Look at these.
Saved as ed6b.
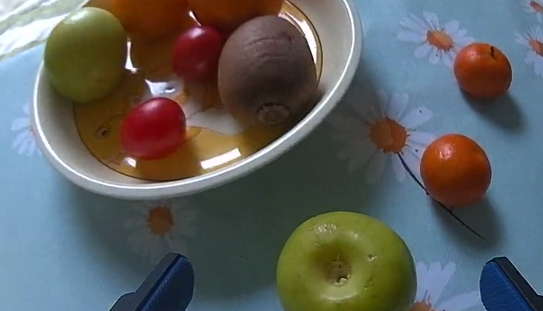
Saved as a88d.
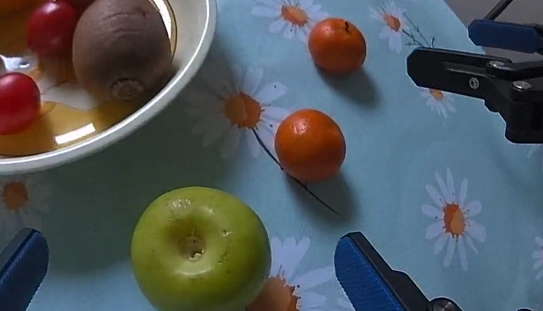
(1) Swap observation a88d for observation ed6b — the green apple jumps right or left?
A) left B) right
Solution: B
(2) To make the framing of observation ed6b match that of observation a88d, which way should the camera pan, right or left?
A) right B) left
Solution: A
